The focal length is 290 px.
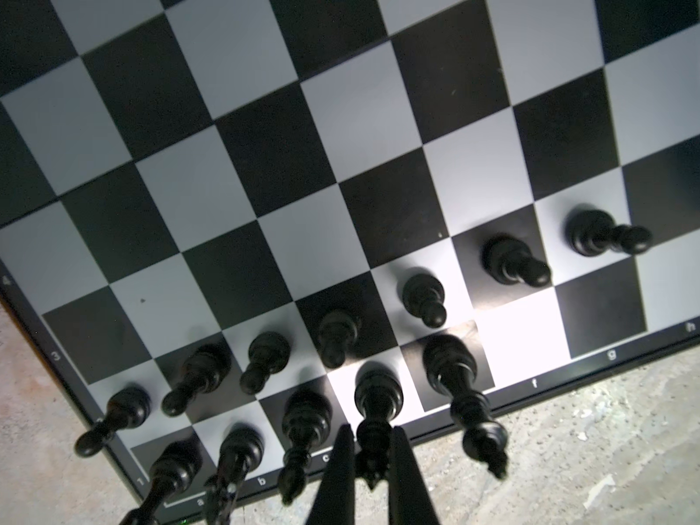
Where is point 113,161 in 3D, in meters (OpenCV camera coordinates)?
(-0.082, -0.033, 0.108)

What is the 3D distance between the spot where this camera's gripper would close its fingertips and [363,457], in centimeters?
0.8

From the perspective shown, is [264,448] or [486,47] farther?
[264,448]

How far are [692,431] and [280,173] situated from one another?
227 millimetres

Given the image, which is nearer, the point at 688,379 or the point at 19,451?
the point at 688,379

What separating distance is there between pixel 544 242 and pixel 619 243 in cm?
2.2

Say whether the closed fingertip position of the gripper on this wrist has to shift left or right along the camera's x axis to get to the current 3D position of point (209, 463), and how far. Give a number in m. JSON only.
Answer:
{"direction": "left", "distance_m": 0.067}

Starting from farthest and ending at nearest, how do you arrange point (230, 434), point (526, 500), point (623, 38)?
point (526, 500), point (230, 434), point (623, 38)

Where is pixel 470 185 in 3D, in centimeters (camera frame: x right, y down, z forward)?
(4.3, -2.5, 10.2)

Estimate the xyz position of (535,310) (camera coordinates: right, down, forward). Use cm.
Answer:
(7.3, 1.8, 11.0)

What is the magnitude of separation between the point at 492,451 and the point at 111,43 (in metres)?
0.162

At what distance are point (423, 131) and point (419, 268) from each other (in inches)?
1.76

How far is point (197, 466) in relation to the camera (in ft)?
0.439

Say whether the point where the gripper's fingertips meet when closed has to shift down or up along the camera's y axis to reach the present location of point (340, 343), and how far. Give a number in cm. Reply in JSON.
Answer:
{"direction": "up", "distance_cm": 2.7}

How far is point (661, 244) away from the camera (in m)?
0.103

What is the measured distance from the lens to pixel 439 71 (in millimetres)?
96

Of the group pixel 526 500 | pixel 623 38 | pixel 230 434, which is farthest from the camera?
pixel 526 500

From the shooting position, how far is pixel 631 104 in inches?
3.72

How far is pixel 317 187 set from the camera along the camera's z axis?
0.347 ft

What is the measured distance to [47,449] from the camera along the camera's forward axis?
6.14 inches

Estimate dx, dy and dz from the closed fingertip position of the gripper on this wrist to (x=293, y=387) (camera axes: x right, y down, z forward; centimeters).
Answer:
(-2.8, -0.5, 3.0)

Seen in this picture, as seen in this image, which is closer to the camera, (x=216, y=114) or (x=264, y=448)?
(x=216, y=114)

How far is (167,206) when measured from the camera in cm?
11.0

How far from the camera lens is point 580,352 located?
0.113 metres

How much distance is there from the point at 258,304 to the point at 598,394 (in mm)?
163

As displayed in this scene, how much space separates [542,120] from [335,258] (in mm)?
84

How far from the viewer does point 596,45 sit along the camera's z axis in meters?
0.092
